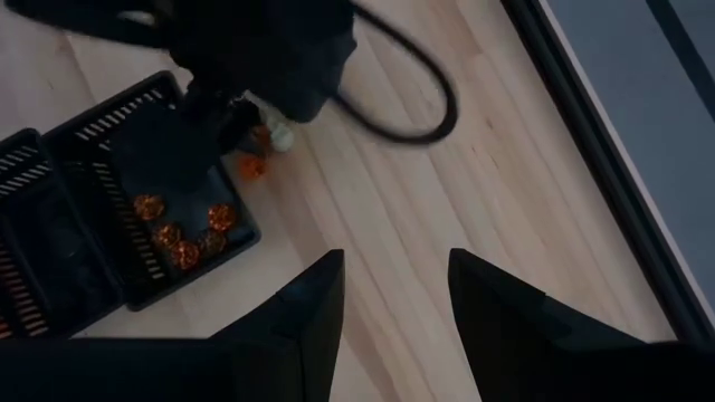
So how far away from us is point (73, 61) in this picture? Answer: approximately 0.337 meters
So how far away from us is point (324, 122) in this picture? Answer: approximately 0.337 meters
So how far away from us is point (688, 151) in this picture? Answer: approximately 1.244 meters
